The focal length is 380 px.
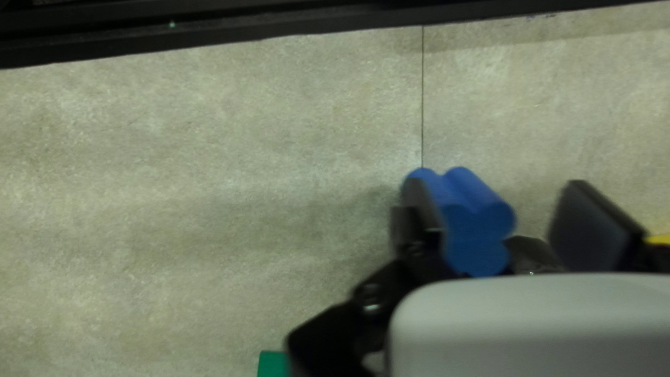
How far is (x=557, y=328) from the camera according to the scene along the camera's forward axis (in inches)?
2.75

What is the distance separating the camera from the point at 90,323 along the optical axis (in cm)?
20.8

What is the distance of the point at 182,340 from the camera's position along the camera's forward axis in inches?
8.61

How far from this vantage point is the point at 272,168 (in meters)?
0.18

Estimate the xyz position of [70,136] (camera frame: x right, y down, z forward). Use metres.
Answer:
(-0.116, -0.023, 0.165)

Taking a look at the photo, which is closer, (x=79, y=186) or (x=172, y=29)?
(x=172, y=29)

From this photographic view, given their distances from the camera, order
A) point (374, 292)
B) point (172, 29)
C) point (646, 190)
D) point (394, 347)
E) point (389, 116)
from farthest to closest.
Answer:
1. point (646, 190)
2. point (389, 116)
3. point (172, 29)
4. point (374, 292)
5. point (394, 347)

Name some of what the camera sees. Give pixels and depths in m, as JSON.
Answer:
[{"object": "blue block", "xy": [475, 218], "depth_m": 0.151}]

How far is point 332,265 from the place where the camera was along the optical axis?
0.21 metres

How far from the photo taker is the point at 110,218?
7.21 inches

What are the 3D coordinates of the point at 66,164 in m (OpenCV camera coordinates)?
(-0.121, -0.011, 0.170)

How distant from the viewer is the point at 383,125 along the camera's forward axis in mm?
175

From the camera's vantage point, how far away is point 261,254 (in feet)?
0.65

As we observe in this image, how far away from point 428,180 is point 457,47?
0.191 ft

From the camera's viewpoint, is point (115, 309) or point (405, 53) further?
point (115, 309)

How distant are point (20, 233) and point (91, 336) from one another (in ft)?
0.23

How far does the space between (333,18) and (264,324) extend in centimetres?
16.7

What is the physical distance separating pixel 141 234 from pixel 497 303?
0.17 metres
